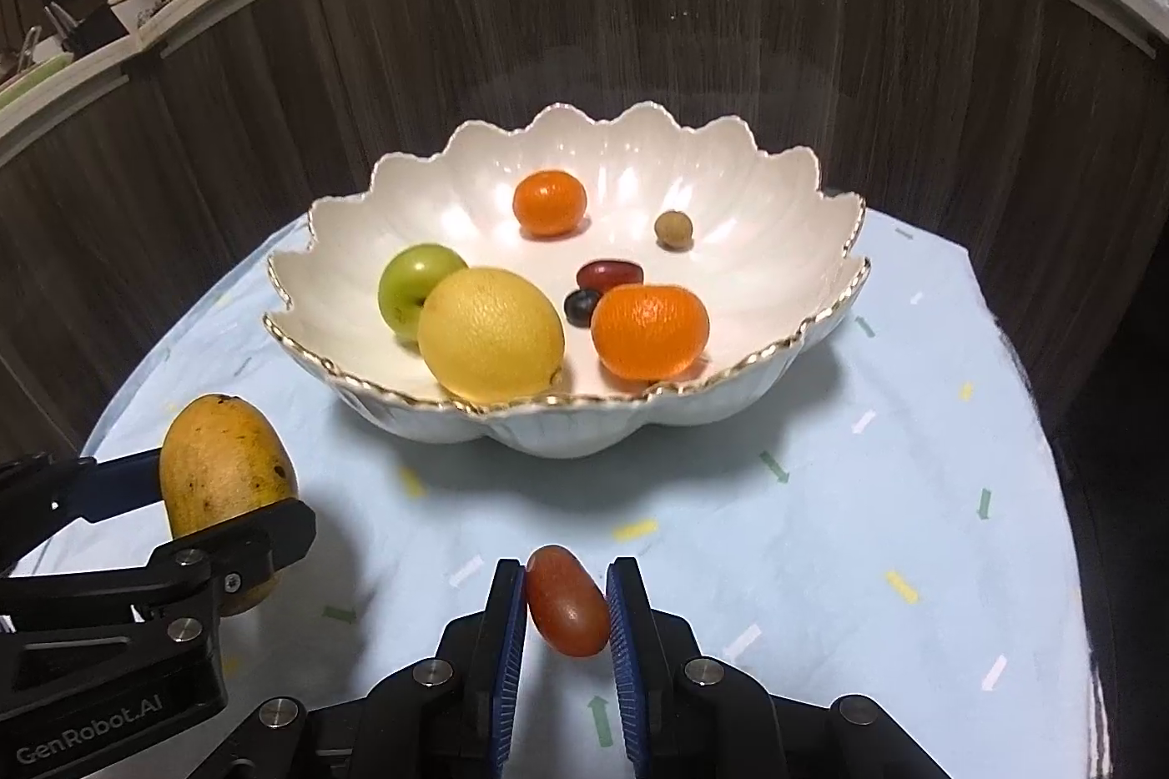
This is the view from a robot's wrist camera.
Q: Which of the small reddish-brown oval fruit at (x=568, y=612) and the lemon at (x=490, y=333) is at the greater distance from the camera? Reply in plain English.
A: The farther one is the lemon.
